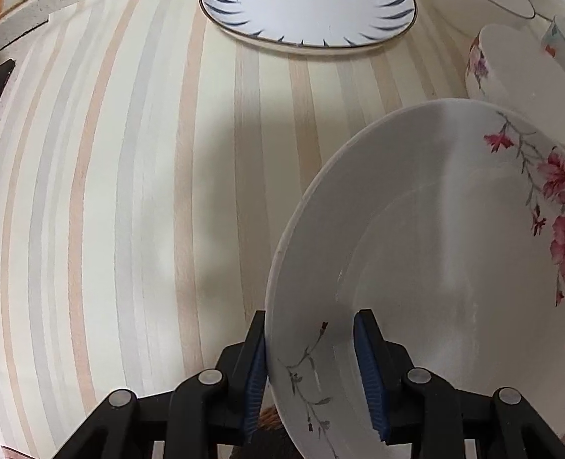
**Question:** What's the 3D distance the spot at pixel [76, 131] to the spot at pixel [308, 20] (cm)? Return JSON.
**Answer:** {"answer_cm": 21.6}

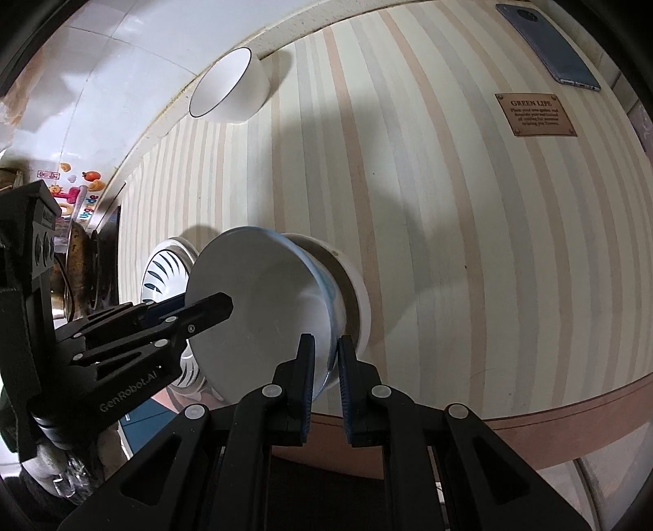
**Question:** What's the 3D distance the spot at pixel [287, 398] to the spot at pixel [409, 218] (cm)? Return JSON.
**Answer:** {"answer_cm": 14.5}

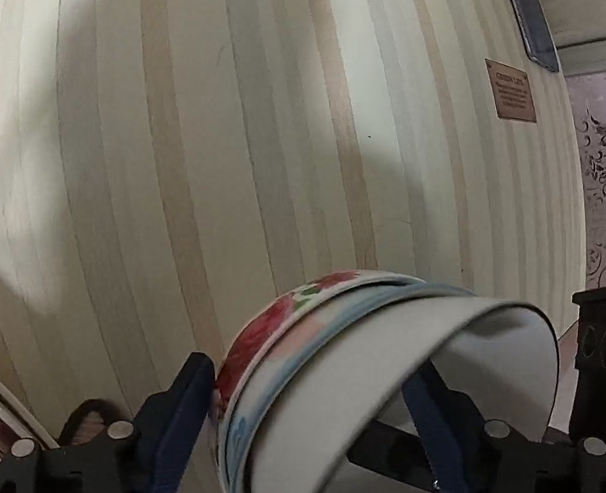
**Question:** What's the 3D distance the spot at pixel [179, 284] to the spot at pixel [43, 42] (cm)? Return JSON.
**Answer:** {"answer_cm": 13.2}

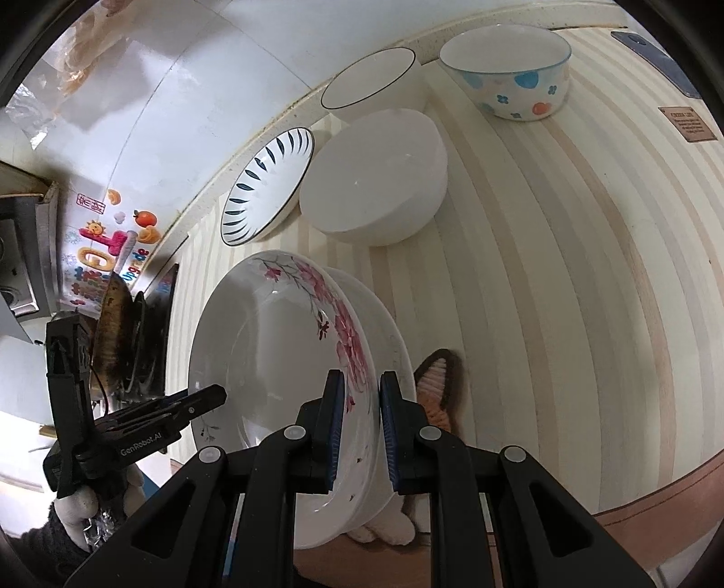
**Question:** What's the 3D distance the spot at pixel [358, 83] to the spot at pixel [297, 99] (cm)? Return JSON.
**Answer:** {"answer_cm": 9.8}

